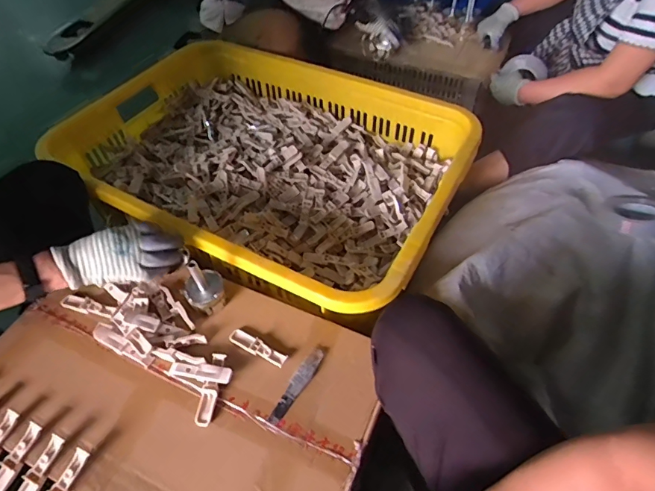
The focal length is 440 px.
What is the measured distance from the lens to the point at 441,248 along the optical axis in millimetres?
1010

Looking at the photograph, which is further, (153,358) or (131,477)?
(153,358)

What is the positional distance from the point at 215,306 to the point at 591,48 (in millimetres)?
1156

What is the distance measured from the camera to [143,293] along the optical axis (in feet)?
2.388

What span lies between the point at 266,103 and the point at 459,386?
961 millimetres

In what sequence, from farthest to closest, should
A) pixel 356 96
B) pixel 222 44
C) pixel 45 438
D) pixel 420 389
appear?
pixel 222 44, pixel 356 96, pixel 45 438, pixel 420 389

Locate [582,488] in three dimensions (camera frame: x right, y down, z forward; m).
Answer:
(0.225, 0.214, 0.386)

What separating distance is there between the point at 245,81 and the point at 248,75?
0.020 metres

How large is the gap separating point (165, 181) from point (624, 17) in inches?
43.33

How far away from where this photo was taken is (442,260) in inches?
39.62

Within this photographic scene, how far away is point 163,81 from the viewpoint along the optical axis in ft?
3.805

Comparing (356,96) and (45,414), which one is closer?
(45,414)

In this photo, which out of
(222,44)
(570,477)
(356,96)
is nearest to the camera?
(570,477)

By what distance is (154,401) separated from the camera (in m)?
0.633

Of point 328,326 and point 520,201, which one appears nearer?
point 328,326

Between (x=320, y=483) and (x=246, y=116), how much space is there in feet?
3.027

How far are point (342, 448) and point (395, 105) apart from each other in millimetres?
770

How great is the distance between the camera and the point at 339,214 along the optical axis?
3.105 feet

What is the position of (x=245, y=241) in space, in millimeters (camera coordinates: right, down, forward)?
(-162, -8, 869)

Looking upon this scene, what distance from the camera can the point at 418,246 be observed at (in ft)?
2.463

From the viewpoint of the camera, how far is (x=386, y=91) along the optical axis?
40.46 inches

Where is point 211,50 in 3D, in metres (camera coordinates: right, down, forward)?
(-0.326, -0.548, 1.231)

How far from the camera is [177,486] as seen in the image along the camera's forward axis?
0.564 metres
